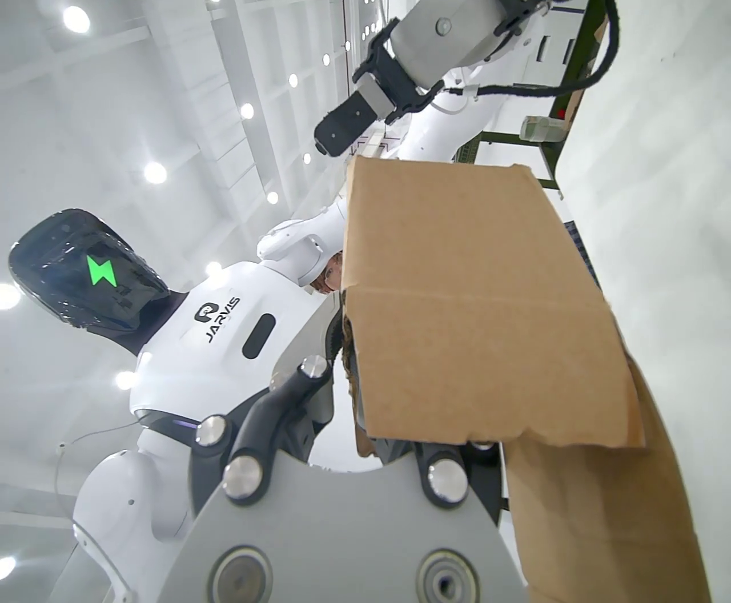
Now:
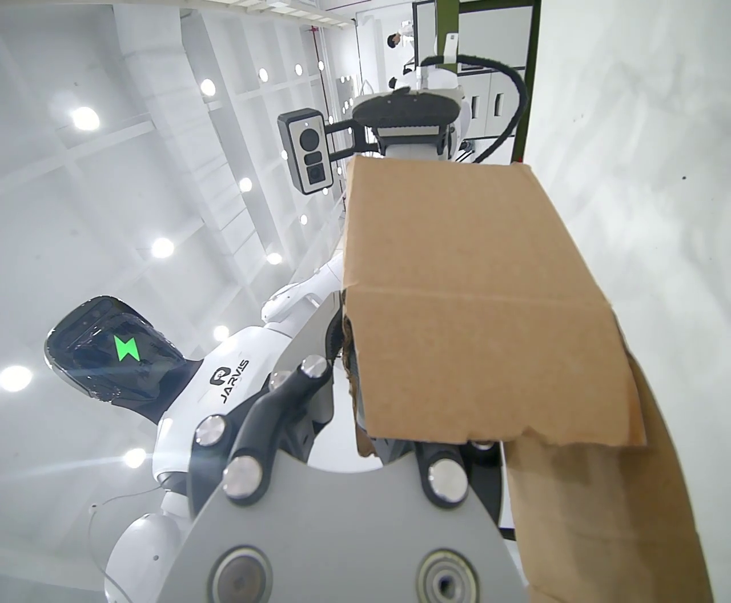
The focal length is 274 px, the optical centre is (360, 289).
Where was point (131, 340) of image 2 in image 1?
[107, 263]
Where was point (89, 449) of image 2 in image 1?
[78, 371]
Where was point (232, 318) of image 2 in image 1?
[225, 255]
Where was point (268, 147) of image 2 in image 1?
[275, 69]
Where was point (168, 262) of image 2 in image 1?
[161, 189]
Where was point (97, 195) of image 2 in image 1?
[86, 107]
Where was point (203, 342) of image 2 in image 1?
[194, 278]
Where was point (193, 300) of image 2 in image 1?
[186, 232]
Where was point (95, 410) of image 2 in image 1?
[84, 334]
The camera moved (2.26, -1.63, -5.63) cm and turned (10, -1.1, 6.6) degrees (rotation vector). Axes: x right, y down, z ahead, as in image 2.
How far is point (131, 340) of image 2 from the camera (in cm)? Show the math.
In image 1: (107, 263)
Lens distortion: too large to triangulate
Estimated depth: about 47.6 cm
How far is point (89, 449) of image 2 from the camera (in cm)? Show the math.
In image 1: (78, 371)
Lens distortion: too large to triangulate
Estimated depth: about 261.9 cm
